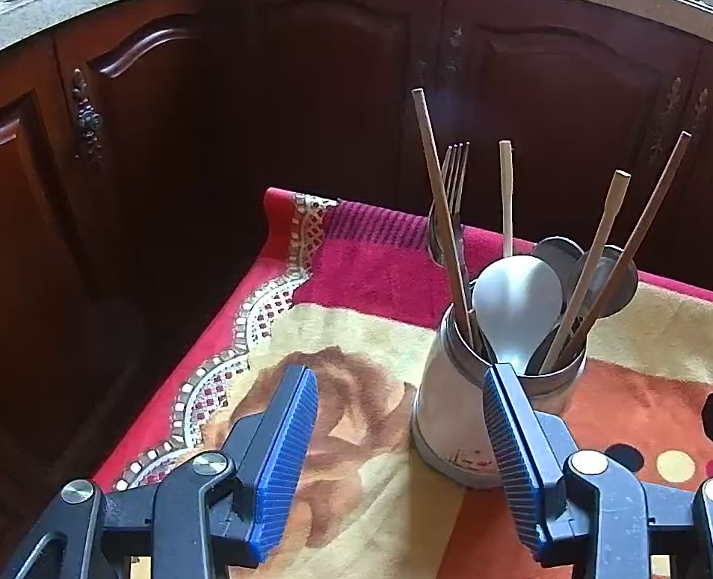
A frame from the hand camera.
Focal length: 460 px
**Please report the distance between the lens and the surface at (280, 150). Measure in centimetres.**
91 centimeters

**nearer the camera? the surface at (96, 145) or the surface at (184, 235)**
the surface at (96, 145)

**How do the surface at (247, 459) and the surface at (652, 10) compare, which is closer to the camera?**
the surface at (247, 459)

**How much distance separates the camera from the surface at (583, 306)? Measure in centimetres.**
24 centimeters

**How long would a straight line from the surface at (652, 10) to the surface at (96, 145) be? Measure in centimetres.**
84 centimeters

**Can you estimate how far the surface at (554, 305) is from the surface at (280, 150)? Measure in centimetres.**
77 centimeters

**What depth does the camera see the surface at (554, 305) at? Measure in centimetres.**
26 centimeters

